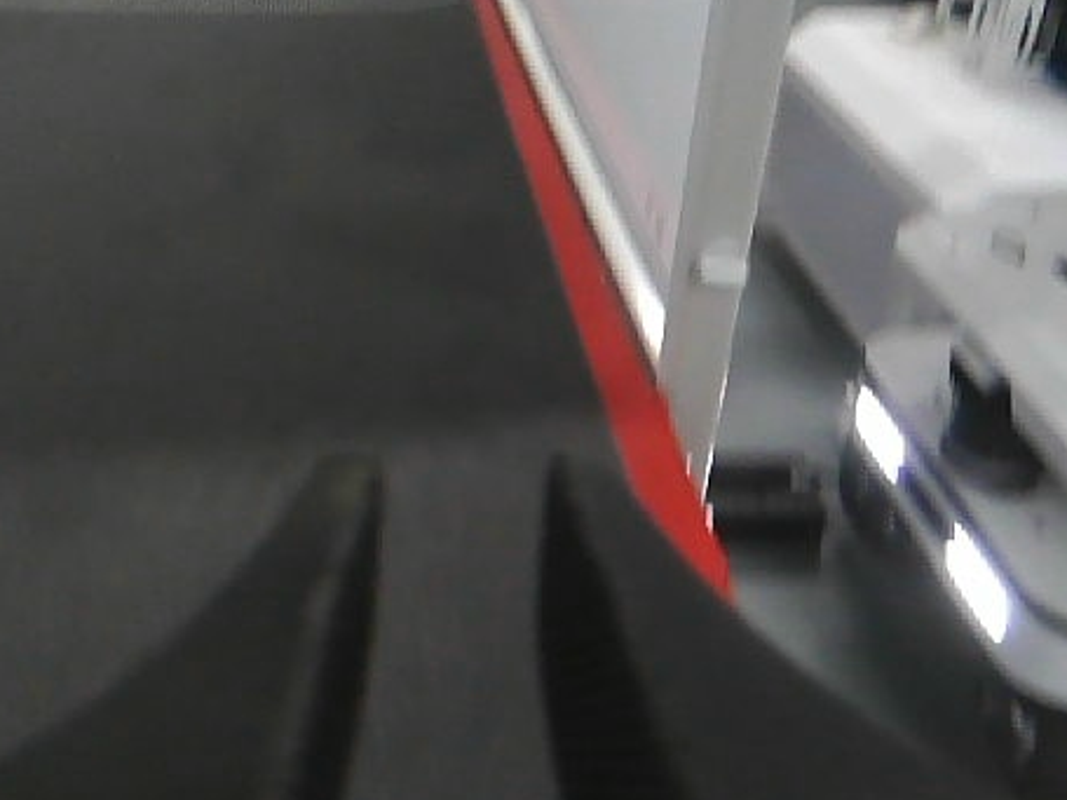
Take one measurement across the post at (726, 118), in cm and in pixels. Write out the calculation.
True size ≈ 3.7 cm
Edge pixels: (695, 114), (772, 126)
Apparent size = √((772 - 695)² + (126 - 114)²) = 78 px
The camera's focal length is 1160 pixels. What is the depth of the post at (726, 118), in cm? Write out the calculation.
Depth = focal length × true size / apparent size = 1160 × 3.7 / 78 = 55.0 cm
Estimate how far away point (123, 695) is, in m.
0.078
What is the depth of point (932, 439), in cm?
130.0
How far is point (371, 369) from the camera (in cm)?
67.1
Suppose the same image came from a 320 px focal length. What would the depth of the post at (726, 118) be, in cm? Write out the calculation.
Depth = focal length × true size / apparent size = 320 × 3.7 / 78 = 15.2 cm
